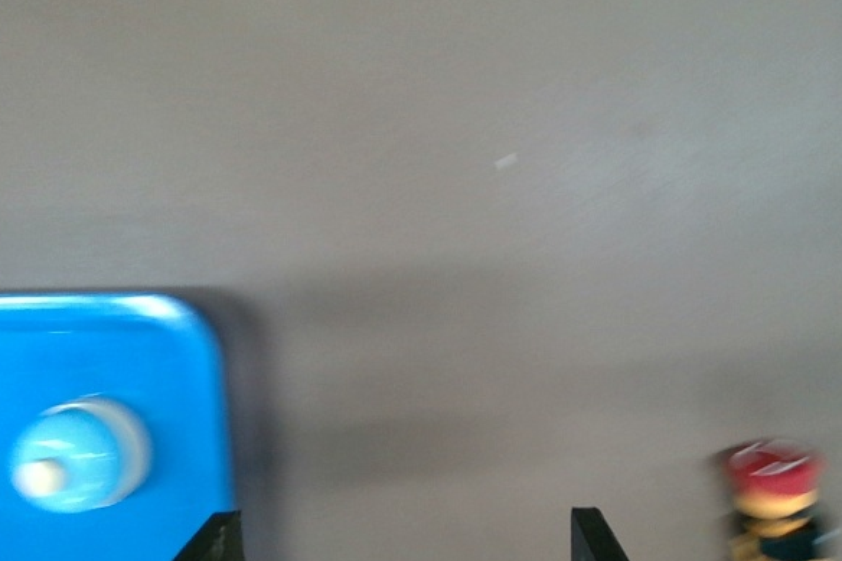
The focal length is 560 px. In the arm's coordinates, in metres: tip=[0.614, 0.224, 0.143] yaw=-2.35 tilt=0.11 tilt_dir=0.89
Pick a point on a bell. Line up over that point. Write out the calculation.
Bell: at (75, 455)
Where the gripper would land: (450, 391)
Error right in the image ≈ -0.202 m
Error up in the image ≈ -0.030 m
Image right, in the arm's axes = (cos(yaw), sin(yaw)) = (cos(-2.35), sin(-2.35)) = (-0.703, -0.711)
Image up, in the arm's axes = (-sin(yaw), cos(yaw)) = (0.711, -0.703)
Move = error right · image right + error up · image up = -0.202 · (-0.703, -0.711) + (-0.030) · (0.711, -0.703) = (0.121, 0.165) m
Goal = tip + move = (0.614, 0.224) + (0.121, 0.165) = (0.735, 0.389) m
Length of the move = √(0.121² + 0.165²) = 0.205 m
Already lined up (within 0.02 m)? 0.205 ≥ 0.02, so no
